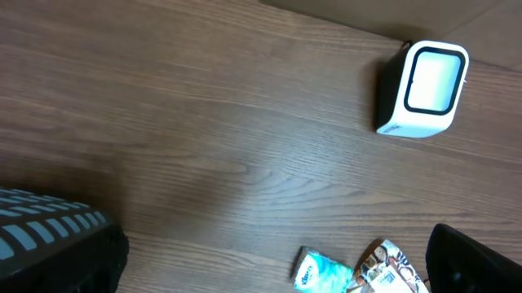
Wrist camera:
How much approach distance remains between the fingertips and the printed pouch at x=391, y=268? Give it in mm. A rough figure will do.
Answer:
About 188 mm along the axis.
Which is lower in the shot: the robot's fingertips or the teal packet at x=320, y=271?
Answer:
In the shot, the teal packet at x=320, y=271 appears lower than the robot's fingertips.
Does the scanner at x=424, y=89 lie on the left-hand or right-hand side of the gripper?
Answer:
Hmm, right.
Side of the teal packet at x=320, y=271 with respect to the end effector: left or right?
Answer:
From what I can see, right.
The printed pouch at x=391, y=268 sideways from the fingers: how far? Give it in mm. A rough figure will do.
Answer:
184 mm to the right to line up with the printed pouch at x=391, y=268.
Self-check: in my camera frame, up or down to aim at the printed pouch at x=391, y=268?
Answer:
That's a move down.
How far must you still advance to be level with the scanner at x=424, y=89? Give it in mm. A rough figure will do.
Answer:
Around 279 mm forward.
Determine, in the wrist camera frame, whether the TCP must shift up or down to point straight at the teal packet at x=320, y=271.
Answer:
Down from the camera's view.
